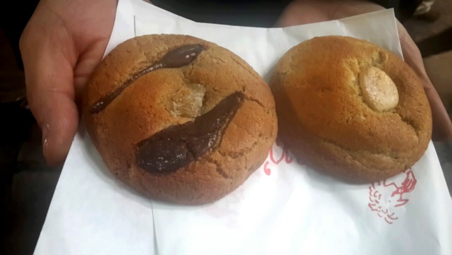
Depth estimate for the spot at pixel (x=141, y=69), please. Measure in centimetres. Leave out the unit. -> 29.2
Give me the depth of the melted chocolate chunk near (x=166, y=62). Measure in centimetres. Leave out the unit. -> 29.6
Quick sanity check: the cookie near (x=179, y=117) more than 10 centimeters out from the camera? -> Yes.
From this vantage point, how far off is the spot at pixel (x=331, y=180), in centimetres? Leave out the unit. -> 30.8
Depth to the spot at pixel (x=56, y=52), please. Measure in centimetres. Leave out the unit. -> 31.3
